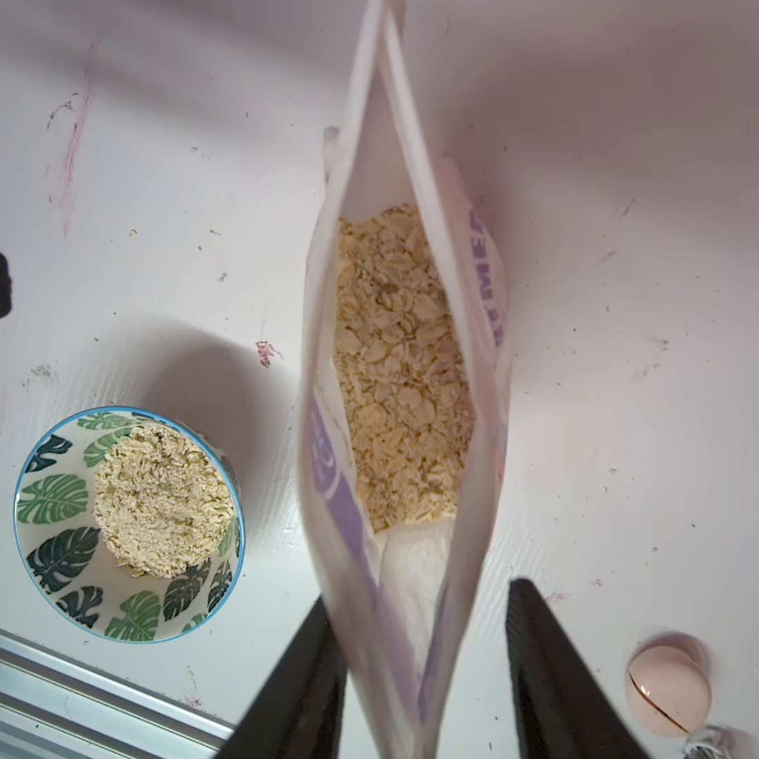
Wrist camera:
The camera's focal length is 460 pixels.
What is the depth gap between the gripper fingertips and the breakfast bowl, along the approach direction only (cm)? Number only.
12.8
